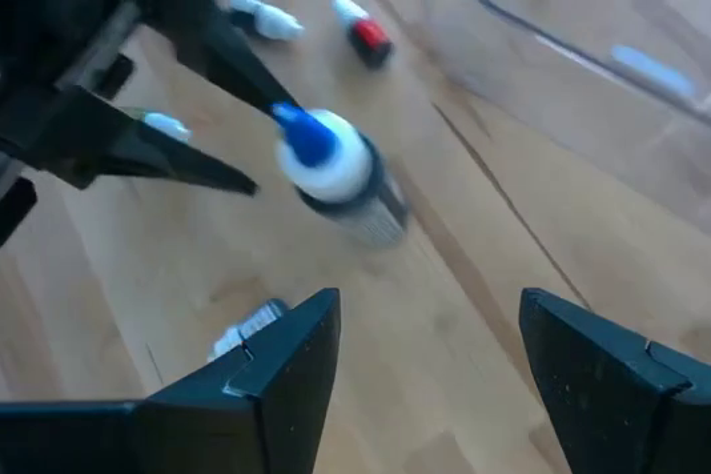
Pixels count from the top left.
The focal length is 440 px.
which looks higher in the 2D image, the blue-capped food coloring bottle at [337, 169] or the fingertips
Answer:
the blue-capped food coloring bottle at [337, 169]
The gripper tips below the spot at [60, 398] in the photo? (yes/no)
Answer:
no
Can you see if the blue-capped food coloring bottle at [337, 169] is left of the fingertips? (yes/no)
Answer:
yes
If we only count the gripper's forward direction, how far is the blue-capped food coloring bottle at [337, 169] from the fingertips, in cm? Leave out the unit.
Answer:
4.4
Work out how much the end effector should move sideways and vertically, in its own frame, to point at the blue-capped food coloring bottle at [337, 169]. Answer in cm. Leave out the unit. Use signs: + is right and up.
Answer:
(-3.0, 2.7)
